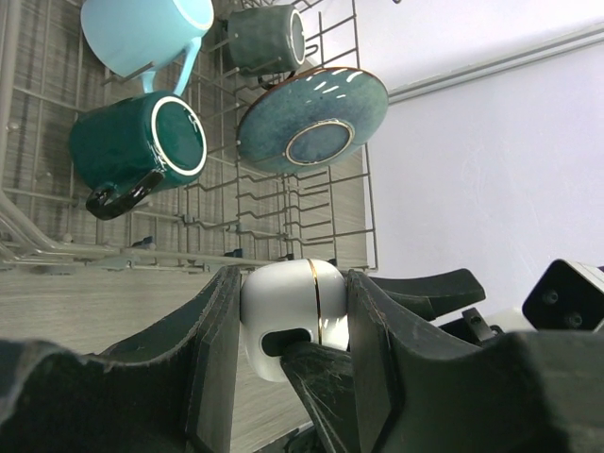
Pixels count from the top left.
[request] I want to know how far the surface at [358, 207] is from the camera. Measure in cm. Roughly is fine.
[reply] 91 centimetres
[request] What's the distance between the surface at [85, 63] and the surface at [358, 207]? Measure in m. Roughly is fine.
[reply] 0.65 metres
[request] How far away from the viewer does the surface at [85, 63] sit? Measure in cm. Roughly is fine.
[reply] 37 centimetres
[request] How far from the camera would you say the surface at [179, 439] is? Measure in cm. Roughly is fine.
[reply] 7 centimetres
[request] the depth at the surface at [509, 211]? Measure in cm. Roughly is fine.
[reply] 80 centimetres
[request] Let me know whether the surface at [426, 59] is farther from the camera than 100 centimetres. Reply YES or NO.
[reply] NO
